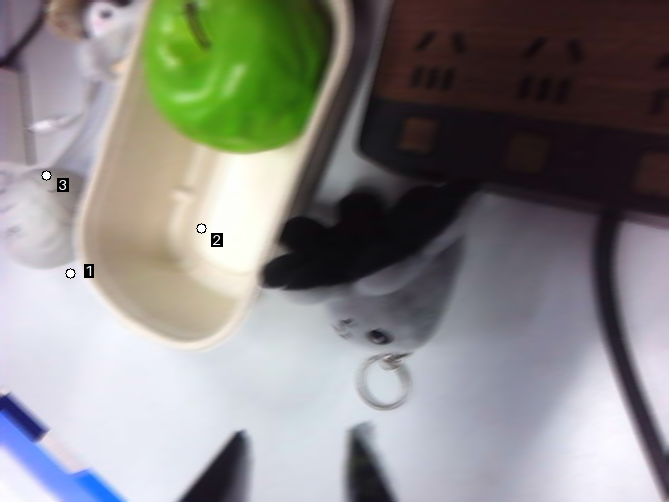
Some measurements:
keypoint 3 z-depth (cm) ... 27.4
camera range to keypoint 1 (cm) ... 33.3
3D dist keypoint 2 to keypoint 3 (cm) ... 9.3
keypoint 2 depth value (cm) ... 27.9
